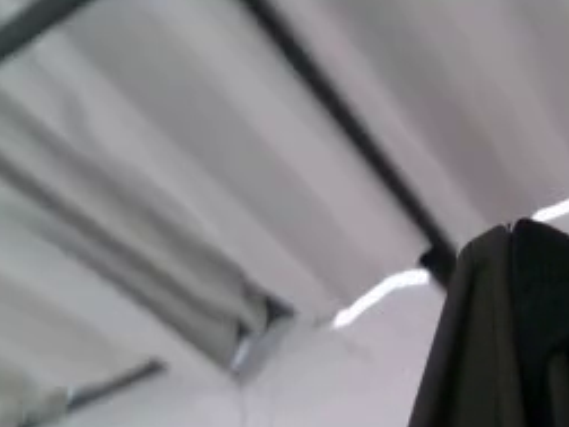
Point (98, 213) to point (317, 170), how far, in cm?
~47.1 centimetres

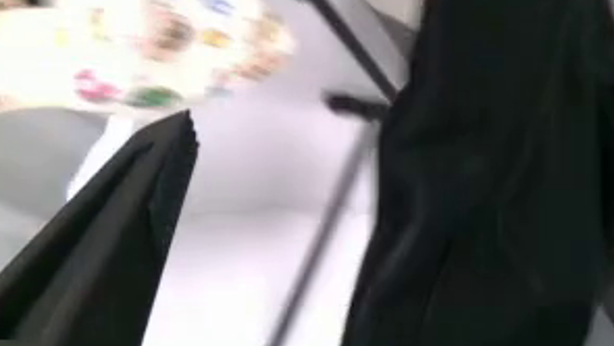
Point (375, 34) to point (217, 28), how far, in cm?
~49.5 centimetres

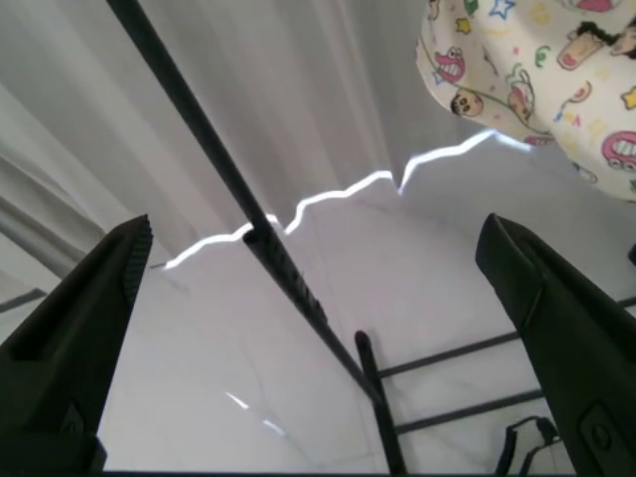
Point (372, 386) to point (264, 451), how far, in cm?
~35.9 centimetres

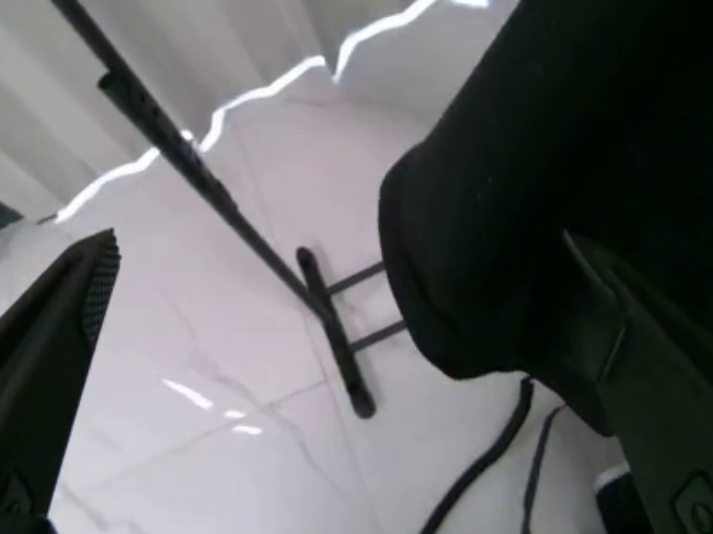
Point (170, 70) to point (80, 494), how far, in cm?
~104.0 centimetres

